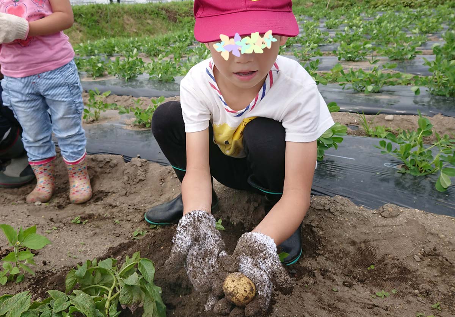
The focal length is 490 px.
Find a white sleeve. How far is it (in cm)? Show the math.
Location: (306, 116)
Opposite edges: (296, 141), (316, 86)
Size in the image = √((316 − 296)² + (141 − 86)²) = 59 px
Real size ≈ 10.6 cm
Depth = focal length × real size ÷ size in the image = 490 × 10.6 ÷ 59 = 88.0 cm
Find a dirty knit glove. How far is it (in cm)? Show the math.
Location: (199, 253)
Opposite edges: (191, 212), (210, 309)
Size in the image = √((210 − 191)² + (309 − 212)²) = 99 px
Real size ≈ 16.1 cm
Depth = focal length × real size ÷ size in the image = 490 × 16.1 ÷ 99 = 79.7 cm
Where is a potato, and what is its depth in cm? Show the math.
Location: (239, 289)
Opposite edges: (227, 275), (249, 301)
Size in the image = √((249 − 227)² + (301 − 275)²) = 34 px
Real size ≈ 5.0 cm
Depth = focal length × real size ÷ size in the image = 490 × 5.0 ÷ 34 = 72.1 cm
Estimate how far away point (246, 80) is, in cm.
79.6
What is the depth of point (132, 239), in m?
1.047
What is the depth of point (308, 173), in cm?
85.3
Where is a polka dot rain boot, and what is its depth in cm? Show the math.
Location: (79, 180)
Opposite edges: (77, 160), (81, 203)
Size in the image = √((81 − 77)² + (203 − 160)²) = 43 px
Real size ≈ 11.1 cm
Depth = focal length × real size ÷ size in the image = 490 × 11.1 ÷ 43 = 126.5 cm
